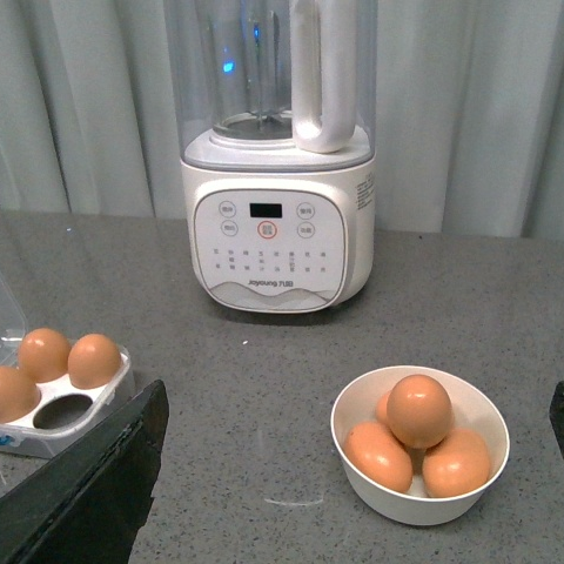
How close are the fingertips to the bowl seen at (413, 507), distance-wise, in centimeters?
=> 22.6
